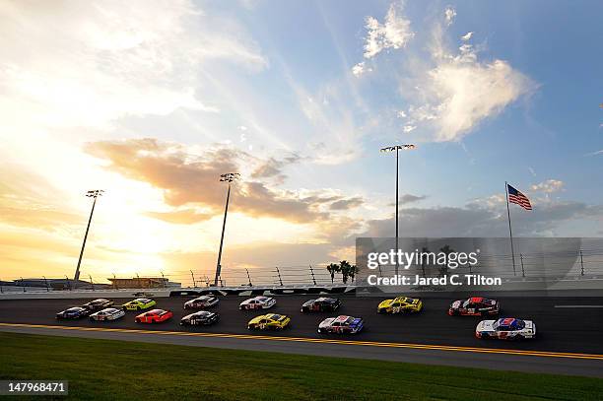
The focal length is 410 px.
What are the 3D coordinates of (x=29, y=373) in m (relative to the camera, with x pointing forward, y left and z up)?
(14.12, 9.30, -5.92)

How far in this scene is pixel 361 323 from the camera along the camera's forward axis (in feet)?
102

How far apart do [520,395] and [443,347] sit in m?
10.9

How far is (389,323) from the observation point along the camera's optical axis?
106 feet

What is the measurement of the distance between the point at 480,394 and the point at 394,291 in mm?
32001

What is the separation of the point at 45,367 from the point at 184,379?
5.37 metres

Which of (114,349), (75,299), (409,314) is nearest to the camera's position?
(114,349)

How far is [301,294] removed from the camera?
4753 centimetres

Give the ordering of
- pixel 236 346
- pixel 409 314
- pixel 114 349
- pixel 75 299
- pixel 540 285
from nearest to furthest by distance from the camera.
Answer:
pixel 114 349 → pixel 236 346 → pixel 409 314 → pixel 540 285 → pixel 75 299

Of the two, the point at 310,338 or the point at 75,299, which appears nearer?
the point at 310,338

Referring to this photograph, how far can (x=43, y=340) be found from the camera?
2802 centimetres

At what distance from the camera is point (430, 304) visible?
37.1 m

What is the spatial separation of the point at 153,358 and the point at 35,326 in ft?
97.4

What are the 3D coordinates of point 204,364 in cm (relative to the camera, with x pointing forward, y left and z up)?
(1981, 465, -783)

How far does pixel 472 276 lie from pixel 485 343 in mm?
21083

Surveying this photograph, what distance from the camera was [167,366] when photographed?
61.3 feet

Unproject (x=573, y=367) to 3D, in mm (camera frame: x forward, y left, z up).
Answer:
(20688, -13618, -8373)

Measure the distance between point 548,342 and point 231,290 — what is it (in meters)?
36.0

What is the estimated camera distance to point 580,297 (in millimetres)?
36344

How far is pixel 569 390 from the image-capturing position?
51.5 feet

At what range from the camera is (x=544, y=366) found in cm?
2111

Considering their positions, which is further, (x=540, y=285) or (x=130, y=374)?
(x=540, y=285)

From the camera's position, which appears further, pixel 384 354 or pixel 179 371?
pixel 384 354
